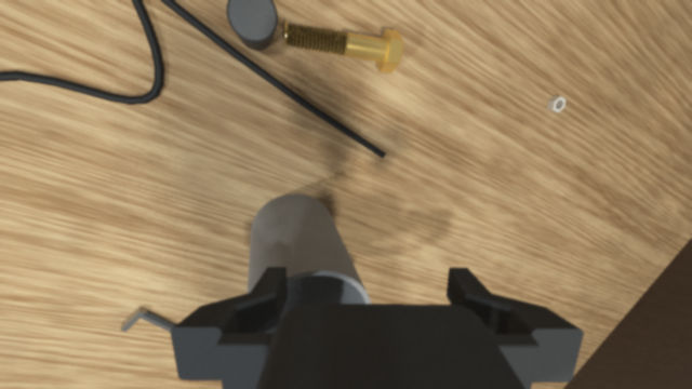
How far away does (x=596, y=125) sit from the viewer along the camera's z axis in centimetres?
31.5

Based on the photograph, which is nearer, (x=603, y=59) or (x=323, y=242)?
(x=323, y=242)

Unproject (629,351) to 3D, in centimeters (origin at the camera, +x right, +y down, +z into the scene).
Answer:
(172.0, 95.3, 183.6)

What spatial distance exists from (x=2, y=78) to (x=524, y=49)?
0.374m

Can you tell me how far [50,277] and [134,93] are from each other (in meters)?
0.162

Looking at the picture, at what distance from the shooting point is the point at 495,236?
0.338 m

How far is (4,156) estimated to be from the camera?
7.86 inches

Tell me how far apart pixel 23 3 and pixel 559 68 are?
397 mm

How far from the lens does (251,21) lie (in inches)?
5.64

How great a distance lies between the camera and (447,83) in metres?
0.257

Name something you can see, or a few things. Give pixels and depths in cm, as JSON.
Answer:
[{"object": "bolt", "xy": [348, 44], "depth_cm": 20.8}, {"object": "cylinder", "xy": [253, 22], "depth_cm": 14.4}, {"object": "mug", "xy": [304, 252], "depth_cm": 17.7}, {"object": "nut", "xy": [559, 104], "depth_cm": 29.0}, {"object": "hex key", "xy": [148, 318], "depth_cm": 26.2}]

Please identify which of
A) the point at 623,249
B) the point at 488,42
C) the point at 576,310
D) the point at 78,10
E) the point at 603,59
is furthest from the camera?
the point at 576,310

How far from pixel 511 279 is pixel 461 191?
15.5 cm

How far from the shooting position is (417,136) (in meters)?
0.269

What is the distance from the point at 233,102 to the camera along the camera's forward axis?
0.222 meters

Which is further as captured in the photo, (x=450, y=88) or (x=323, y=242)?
(x=450, y=88)

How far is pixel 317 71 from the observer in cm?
22.8

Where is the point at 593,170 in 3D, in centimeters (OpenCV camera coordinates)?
(27.5, -2.7, 33.7)
